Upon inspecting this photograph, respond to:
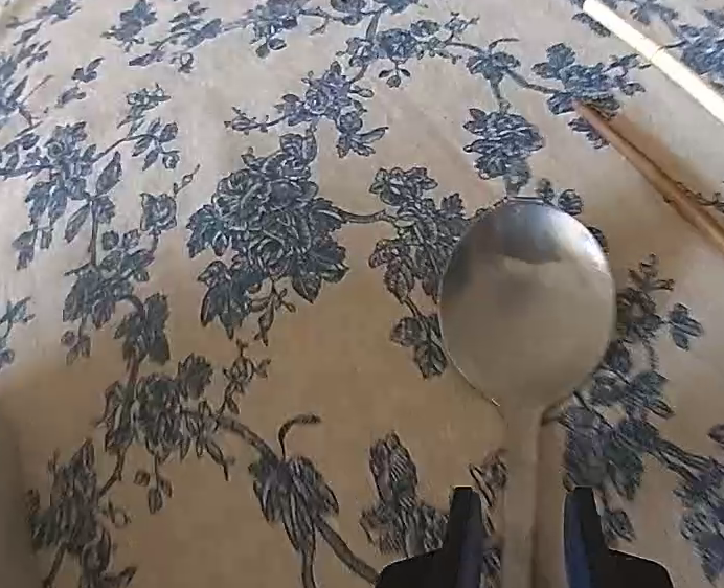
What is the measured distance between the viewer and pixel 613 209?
17.5cm

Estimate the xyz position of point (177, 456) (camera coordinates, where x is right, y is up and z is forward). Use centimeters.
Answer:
(-4.9, -4.0, 15.7)

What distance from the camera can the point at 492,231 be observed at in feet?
0.486

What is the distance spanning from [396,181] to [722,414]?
0.378ft

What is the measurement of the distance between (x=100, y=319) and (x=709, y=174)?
19.3 cm

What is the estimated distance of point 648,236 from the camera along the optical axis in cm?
16.8

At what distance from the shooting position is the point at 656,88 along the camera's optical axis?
202 millimetres

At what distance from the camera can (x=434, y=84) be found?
0.218 meters

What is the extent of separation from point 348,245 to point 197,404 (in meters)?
0.061

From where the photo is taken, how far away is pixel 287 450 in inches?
6.01

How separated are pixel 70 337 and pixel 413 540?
121mm

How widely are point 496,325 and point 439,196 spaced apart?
0.186ft

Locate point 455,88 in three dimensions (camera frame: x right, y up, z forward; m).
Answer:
(0.030, 0.072, 0.215)

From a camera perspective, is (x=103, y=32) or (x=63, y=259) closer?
(x=63, y=259)

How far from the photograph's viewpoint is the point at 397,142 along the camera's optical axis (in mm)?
204

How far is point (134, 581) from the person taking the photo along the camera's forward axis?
0.463 ft

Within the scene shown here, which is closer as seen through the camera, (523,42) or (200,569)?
(200,569)

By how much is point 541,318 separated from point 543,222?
23 millimetres

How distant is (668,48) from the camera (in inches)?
8.47

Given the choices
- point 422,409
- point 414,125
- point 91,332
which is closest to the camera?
point 422,409

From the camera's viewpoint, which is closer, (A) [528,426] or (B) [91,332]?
(A) [528,426]

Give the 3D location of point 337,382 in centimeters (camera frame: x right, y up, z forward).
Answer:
(-0.6, -2.2, 16.0)

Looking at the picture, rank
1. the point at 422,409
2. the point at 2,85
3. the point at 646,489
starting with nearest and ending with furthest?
the point at 646,489 → the point at 422,409 → the point at 2,85
